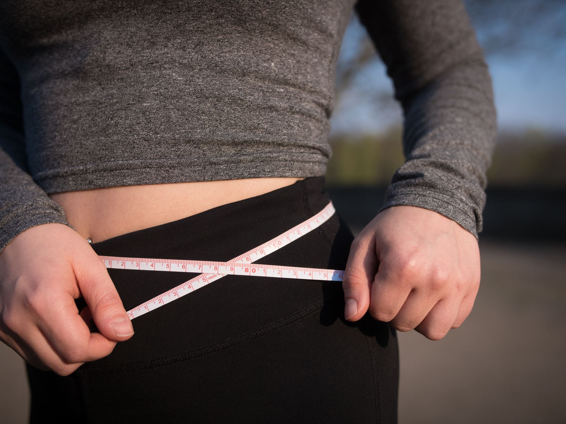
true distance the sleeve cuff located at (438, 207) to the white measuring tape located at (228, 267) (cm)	14
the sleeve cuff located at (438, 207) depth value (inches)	11
